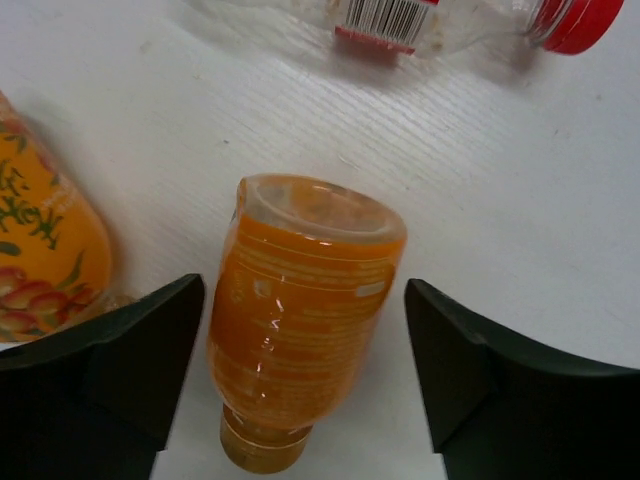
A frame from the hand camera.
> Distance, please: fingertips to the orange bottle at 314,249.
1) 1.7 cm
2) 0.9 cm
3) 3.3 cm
3)
